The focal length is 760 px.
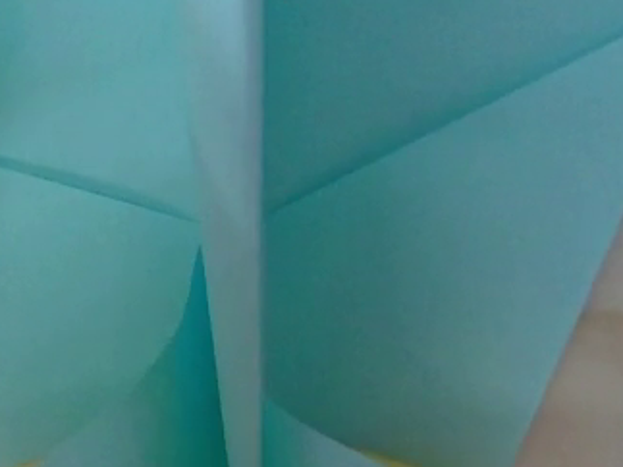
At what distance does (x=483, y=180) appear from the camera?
8.5 centimetres

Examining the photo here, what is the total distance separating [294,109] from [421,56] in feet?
0.05

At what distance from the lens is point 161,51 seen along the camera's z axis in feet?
0.29

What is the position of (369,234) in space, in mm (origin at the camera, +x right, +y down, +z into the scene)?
(6, 0, 89)

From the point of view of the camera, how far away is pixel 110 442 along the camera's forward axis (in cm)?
6.8

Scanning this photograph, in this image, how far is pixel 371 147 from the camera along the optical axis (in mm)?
86

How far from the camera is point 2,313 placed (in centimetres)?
10.2

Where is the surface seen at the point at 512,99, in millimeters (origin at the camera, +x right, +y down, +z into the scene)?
(21, -14, 83)

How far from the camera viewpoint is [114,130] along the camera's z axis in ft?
0.30

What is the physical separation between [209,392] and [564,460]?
41 millimetres

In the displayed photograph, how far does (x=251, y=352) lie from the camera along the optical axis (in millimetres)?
92

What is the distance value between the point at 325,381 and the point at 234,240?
20 millimetres

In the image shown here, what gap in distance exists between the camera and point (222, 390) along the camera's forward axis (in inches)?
3.61

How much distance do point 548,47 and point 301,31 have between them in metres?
0.03

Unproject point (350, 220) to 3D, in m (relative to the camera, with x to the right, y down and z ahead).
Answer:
(0.004, -0.002, 0.089)

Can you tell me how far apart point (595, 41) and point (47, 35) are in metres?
0.06

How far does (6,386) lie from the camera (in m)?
0.10
